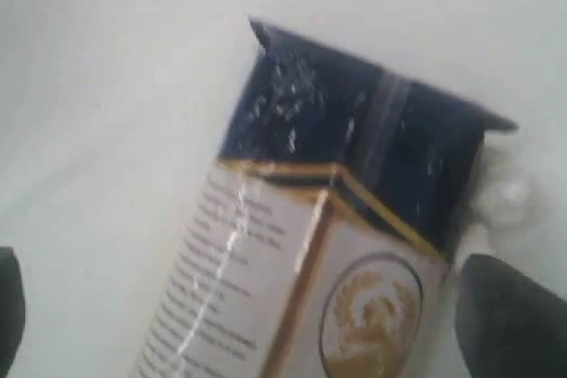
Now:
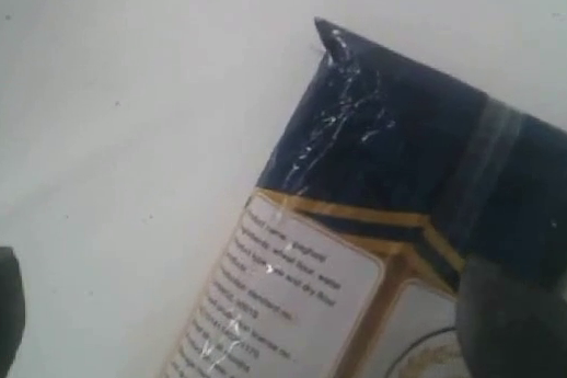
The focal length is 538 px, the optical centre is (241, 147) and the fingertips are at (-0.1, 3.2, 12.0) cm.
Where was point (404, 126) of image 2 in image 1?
[322, 97]
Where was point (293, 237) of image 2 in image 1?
[245, 195]
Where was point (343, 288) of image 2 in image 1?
[286, 232]
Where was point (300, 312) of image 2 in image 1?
[255, 257]
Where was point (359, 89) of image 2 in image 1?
[287, 72]
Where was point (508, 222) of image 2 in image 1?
[406, 166]
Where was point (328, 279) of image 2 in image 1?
[275, 227]
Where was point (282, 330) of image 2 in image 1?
[242, 274]
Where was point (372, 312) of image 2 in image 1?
[311, 251]
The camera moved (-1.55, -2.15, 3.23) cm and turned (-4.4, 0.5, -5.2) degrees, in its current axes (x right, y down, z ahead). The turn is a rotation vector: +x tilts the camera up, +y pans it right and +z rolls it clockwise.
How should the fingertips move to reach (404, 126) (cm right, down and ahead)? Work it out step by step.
Same point in image 1: (322, 97)
Lens distortion: small
Without the rotation = (322, 97) rotated by (4.4, -0.5, 5.2) degrees = (324, 63)
Disparity in x = 324 − 404 = -80 px
Pixels from centre = 324 − 241 = 83 px
Depth = (focal length × move right − pixels from centre × move ahead) ÷ disparity = (538 × (-1.55) − 83 × 3.23) ÷ (-80) = (-833.9 − 268.09) ÷ (-80) = -1101.99 ÷ (-80) = 13.8 cm
Right of the camera = (x − centre x) × depth ÷ focal length = (404 − 241) × 13.8 ÷ 538 = 4.2 cm
Down from the camera = (y − centre y) × depth ÷ focal length = (126 − 147) × 13.8 ÷ 538 = -0.5 cm
From the fingertips = (right, down, depth) − fingertips = (4.2, -0.5, 13.8) − (-0.1, 3.2, 12.0) = (4.3, -3.7, 1.8) cm
Between the fingers? no
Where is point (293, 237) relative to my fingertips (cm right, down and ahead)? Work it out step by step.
Same point in image 1: (245, 195)
Lens distortion: small
Without the rotation = (245, 195) rotated by (4.4, -0.5, 5.2) degrees = (238, 154)
Disparity in y = 154 − 237 = -83 px
Pixels from centre = 154 − 147 = 7 px
Depth = (focal length × move down − pixels from centre × move ahead) ÷ disparity = (538 × (-2.15) − 7 × 3.23) ÷ (-83) = (-1156.7 − 22.61) ÷ (-83) = -1179.31 ÷ (-83) = 14.2 cm
Right of the camera = (x − centre x) × depth ÷ focal length = (293 − 241) × 14.2 ÷ 538 = 1.4 cm
Down from the camera = (y − centre y) × depth ÷ focal length = (237 − 147) × 14.2 ÷ 538 = 2.4 cm
From the fingertips = (right, down, depth) − fingertips = (1.4, 2.4, 14.2) − (-0.1, 3.2, 12.0) = (1.5, -0.8, 2.2) cm
Between the fingers? no
